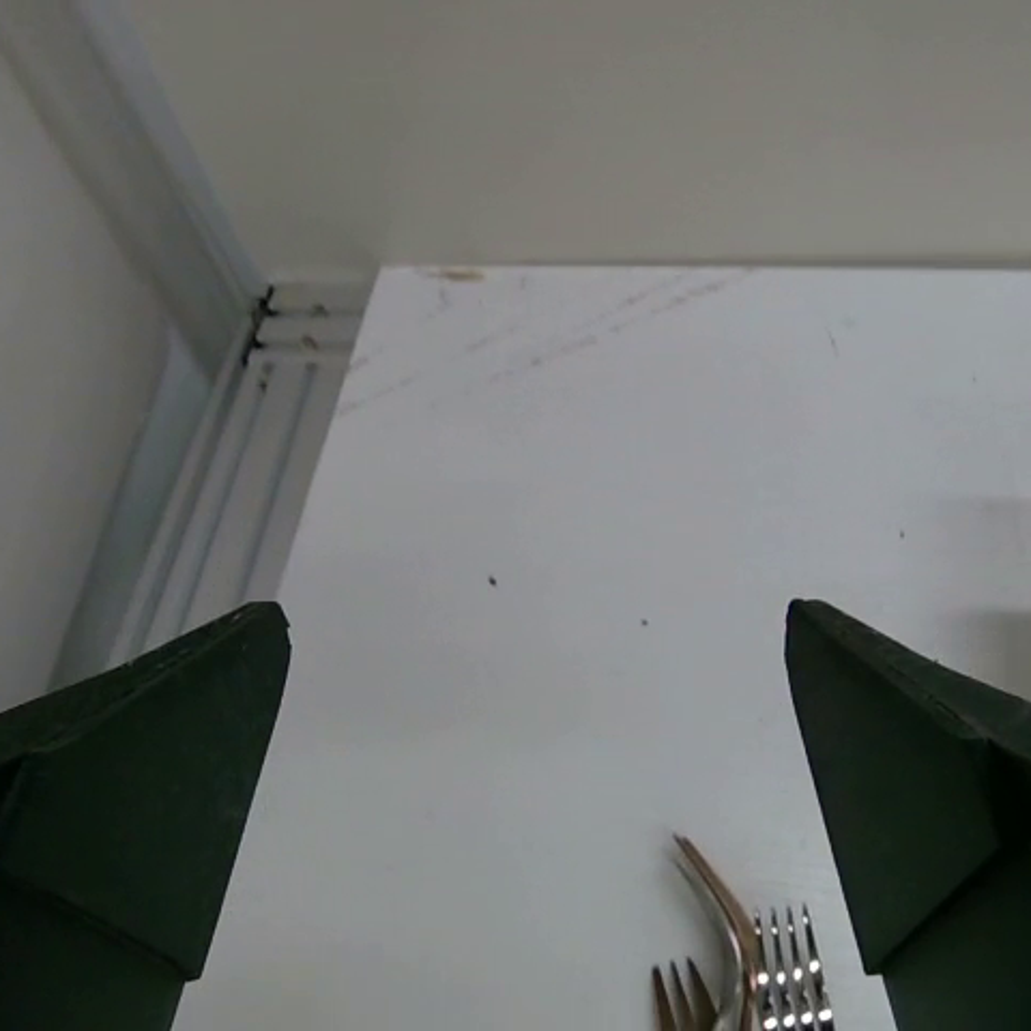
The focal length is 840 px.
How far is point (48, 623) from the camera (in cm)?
49.4
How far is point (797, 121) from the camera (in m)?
0.447
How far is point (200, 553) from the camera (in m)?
0.481
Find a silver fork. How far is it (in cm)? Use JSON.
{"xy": [793, 993], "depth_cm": 32.2}
